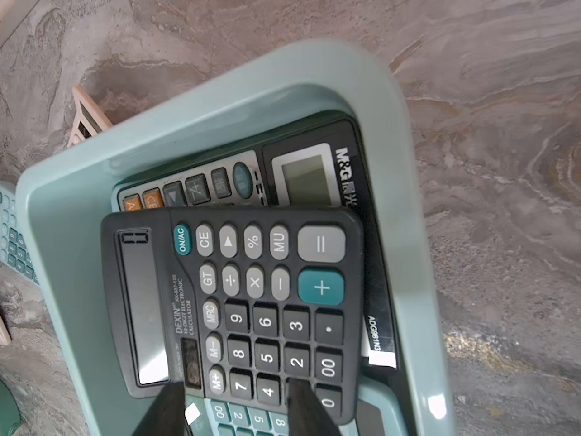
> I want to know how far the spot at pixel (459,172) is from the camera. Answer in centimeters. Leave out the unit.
23
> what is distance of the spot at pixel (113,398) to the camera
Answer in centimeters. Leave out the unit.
20
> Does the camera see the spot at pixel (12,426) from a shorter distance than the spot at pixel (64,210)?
no
